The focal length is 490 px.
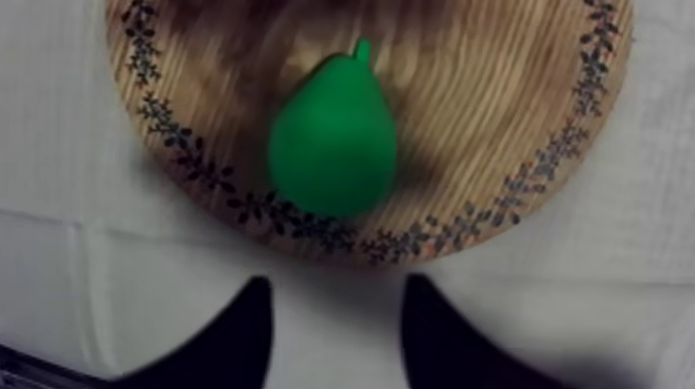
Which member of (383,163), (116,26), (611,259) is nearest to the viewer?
(383,163)

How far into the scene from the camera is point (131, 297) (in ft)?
0.994

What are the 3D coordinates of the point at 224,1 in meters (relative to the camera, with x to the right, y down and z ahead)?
(-0.069, -0.106, 0.249)

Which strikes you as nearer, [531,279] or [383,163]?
[383,163]

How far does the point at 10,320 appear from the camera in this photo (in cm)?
31.8

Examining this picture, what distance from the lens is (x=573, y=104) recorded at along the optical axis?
248 millimetres

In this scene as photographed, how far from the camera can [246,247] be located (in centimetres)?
28.8

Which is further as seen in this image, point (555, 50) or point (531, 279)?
point (531, 279)

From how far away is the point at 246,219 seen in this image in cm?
27.4

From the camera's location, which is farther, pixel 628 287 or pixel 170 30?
pixel 628 287

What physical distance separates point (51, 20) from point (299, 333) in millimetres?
259

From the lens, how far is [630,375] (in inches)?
12.13

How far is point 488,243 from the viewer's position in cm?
28.1

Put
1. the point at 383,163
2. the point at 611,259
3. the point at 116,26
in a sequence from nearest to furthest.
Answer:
the point at 383,163, the point at 116,26, the point at 611,259

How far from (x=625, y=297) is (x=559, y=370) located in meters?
0.070

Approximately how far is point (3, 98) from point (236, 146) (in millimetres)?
180

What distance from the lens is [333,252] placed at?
0.276 meters

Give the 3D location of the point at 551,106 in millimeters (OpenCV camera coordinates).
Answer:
(113, -48, 250)

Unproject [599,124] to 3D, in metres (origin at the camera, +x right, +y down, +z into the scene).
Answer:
(0.143, -0.039, 0.248)

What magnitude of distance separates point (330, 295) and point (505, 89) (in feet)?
0.525

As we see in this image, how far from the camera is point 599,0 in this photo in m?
0.231

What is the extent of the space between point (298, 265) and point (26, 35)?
23.6cm

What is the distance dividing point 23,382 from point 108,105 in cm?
27.2
